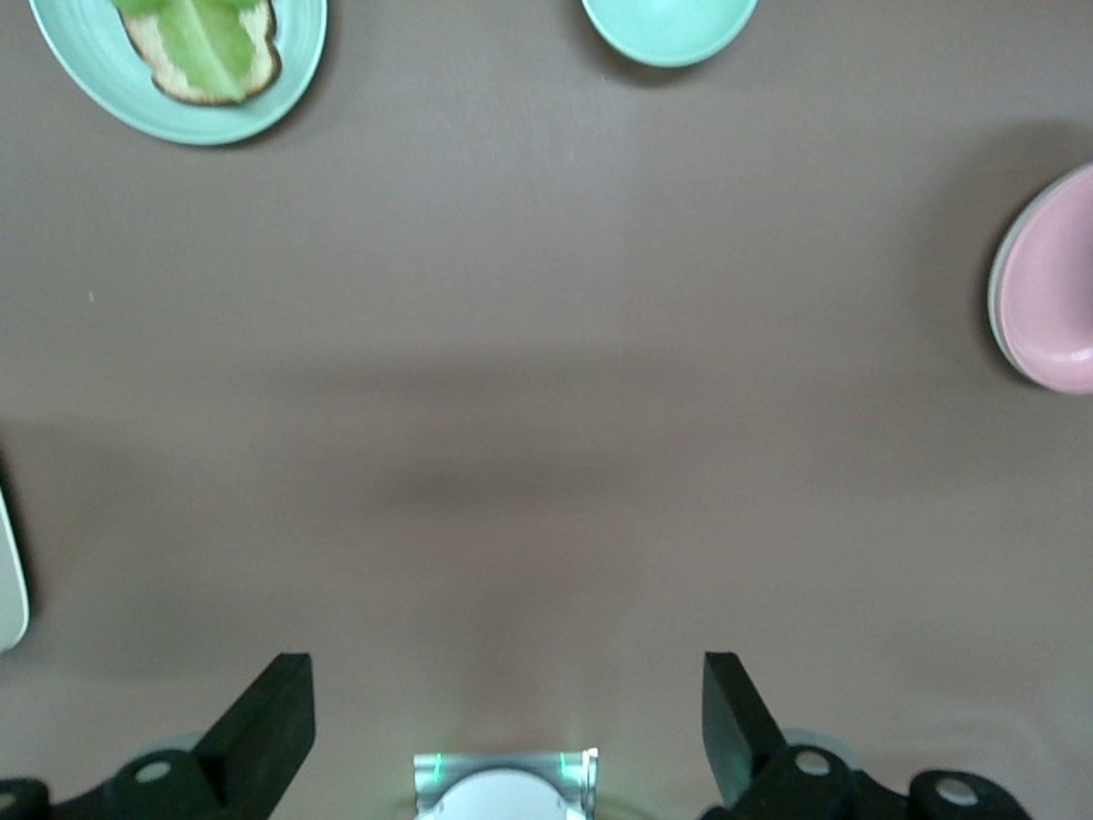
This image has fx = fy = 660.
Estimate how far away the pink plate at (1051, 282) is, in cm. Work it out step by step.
Physical size ≈ 16.7 cm
Opposite edges: (1040, 193), (1040, 385)
Apparent size = 385 − 193 = 192 px
Depth = focal length × physical size / apparent size = 660 × 16.7 / 192 = 57.4 cm
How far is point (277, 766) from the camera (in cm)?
13.1
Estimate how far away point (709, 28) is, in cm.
48.0
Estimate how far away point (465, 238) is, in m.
0.542
